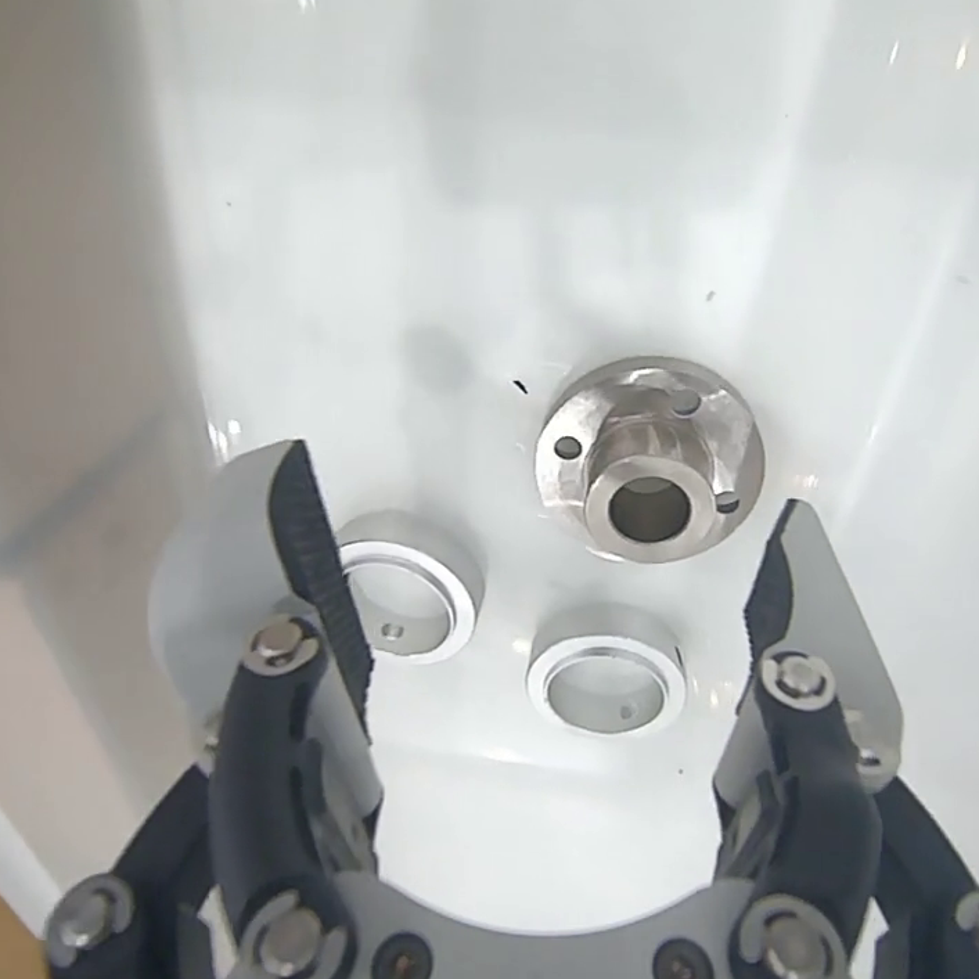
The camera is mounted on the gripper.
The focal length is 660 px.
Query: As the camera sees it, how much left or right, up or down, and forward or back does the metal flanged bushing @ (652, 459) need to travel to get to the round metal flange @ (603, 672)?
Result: 5 millimeters to the left, 63 millimeters down and 65 millimeters forward
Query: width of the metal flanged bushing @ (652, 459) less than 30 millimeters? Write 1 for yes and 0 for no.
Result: 0
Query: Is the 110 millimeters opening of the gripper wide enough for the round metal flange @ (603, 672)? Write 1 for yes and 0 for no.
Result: 1
